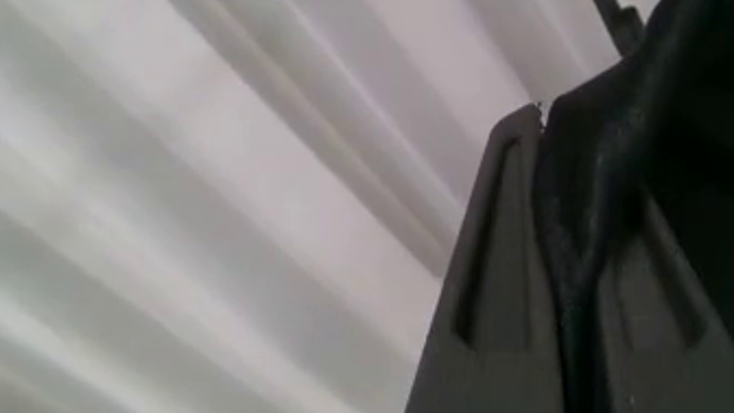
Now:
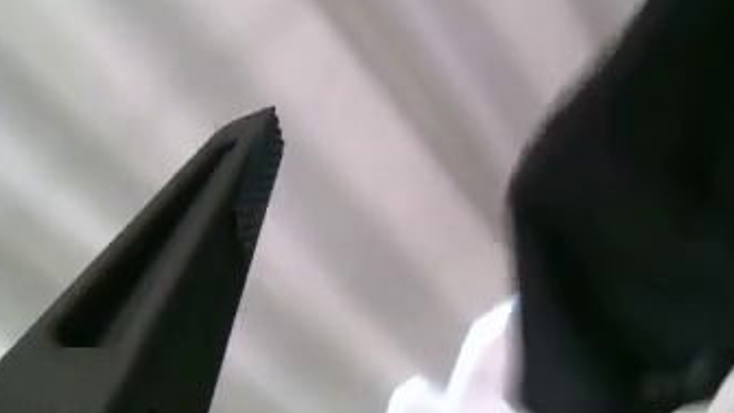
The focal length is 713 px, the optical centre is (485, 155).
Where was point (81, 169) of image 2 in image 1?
[3, 260]
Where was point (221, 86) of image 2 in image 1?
[147, 162]
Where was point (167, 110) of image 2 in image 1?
[91, 191]
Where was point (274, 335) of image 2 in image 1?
[222, 410]
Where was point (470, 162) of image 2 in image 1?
[413, 220]
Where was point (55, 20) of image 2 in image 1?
out of view
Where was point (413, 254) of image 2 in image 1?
[360, 311]
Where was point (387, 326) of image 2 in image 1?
[340, 388]
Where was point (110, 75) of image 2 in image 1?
[28, 162]
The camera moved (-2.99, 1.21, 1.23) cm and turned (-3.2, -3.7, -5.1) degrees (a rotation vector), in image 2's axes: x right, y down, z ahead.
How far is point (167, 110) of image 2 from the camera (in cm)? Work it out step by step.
In image 1: (91, 191)
Lens distortion: small
Corrected for the turn = (91, 191) rotated by (3.2, 3.7, 5.1) degrees = (149, 119)
Parallax in x = 149 − 167 = -18 px
Pixels from centre = 149 − 485 = -336 px
Depth = (focal length × move right − pixels from centre × move ahead) / parallax = (713 × (-2.99) − (-336) × 1.23) / (-18) = (-2131.87 − (-413.28)) / (-18) = -1718.59 / (-18) = 95.5 cm
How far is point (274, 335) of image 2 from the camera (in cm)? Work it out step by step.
In image 1: (222, 410)
Lens distortion: small
Corrected for the turn = (222, 410) rotated by (3.2, 3.7, 5.1) degrees = (258, 340)
Parallax in x = 258 − 274 = -16 px
Pixels from centre = 258 − 485 = -227 px
Depth = (focal length × move right − pixels from centre × move ahead) / parallax = (713 × (-2.99) − (-227) × 1.23) / (-16) = (-2131.87 − (-279.21)) / (-16) = -1852.66 / (-16) = 115.8 cm
